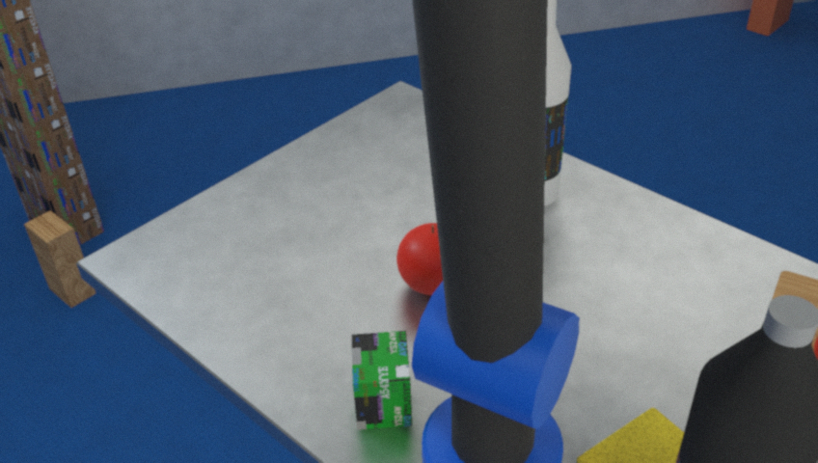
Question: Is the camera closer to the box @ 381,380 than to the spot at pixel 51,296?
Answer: yes

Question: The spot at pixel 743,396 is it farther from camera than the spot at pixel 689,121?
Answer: no

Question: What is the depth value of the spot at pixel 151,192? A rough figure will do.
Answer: 2.7 m

